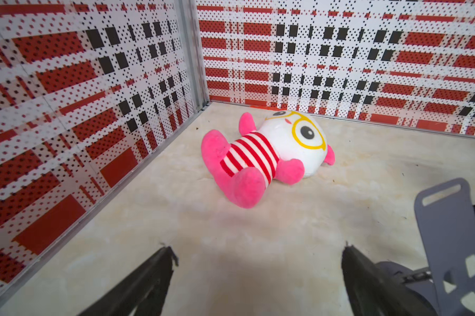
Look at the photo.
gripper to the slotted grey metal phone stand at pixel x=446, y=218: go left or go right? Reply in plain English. Right for the slotted grey metal phone stand at pixel x=446, y=218.
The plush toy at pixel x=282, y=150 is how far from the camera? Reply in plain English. I'd say 25.0 cm.
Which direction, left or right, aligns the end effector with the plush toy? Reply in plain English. Looks like right.
